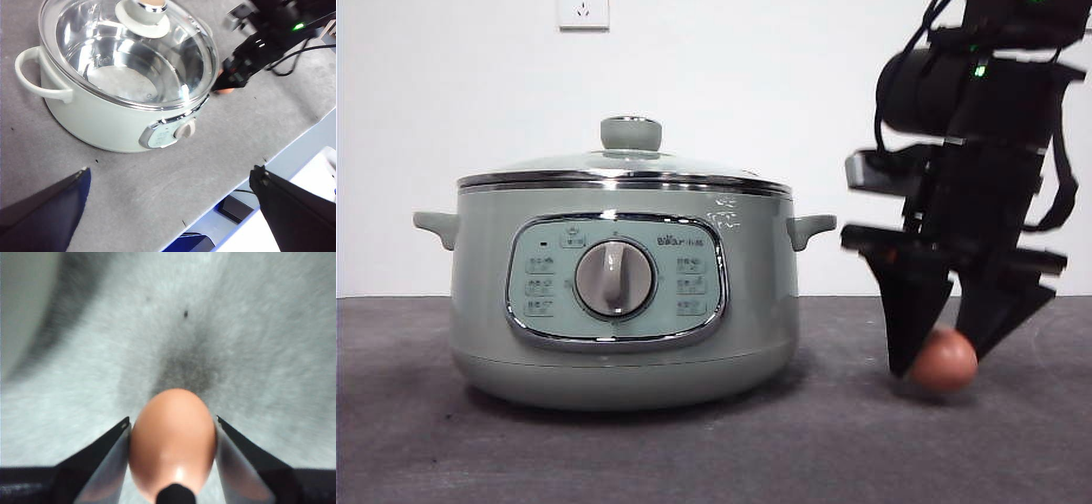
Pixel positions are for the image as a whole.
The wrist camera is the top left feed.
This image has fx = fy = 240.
Projected onto the approach axis, the distance from the fingertips to the sage-green pot near (94,121) comes to 15.7 cm.
Compared with the fingertips, the sage-green pot near (94,121) sits off to the side by 9.3 cm left.
